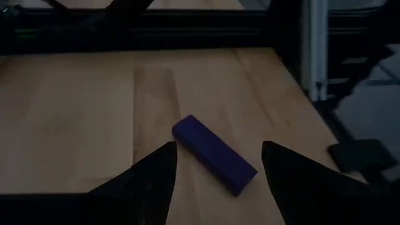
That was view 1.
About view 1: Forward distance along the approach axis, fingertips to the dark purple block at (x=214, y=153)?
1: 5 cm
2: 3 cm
1

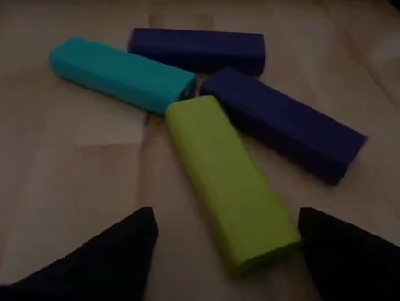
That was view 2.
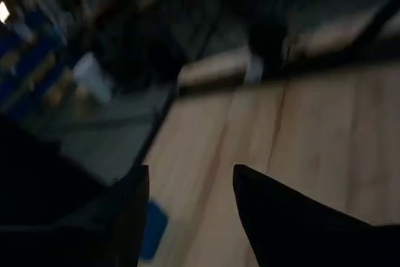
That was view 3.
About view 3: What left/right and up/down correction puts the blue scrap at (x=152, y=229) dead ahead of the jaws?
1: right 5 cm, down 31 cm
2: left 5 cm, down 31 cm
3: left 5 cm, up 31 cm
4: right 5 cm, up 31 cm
2

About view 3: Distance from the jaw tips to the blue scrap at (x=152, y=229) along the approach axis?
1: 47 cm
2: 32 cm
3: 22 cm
2

